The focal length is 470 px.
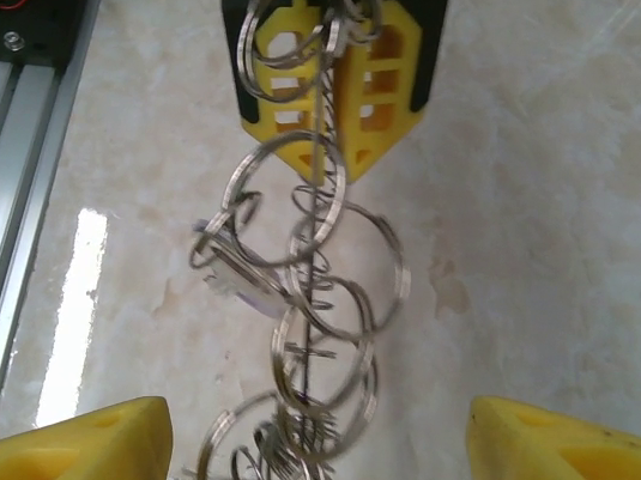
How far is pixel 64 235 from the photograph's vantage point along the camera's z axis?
305 millimetres

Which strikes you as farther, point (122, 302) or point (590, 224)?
point (590, 224)

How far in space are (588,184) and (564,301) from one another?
112 mm

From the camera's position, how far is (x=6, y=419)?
0.259 meters

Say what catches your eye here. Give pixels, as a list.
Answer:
- keyring (318,244)

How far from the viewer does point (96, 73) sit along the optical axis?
1.173 feet

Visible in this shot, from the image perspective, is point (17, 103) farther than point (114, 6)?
No

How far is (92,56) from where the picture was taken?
1.192 ft

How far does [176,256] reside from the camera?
0.312 meters

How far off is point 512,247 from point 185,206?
243 millimetres

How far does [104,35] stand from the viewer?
0.373 m

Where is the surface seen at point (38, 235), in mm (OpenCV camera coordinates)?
(-183, -3, 303)

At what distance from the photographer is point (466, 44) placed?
0.436 meters

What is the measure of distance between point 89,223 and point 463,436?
0.279 m

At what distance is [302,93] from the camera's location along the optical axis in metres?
0.132

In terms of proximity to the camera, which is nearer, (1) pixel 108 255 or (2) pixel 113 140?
(1) pixel 108 255

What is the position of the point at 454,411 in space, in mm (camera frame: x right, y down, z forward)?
(86, 110, 302)

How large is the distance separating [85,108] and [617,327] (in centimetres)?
42.4
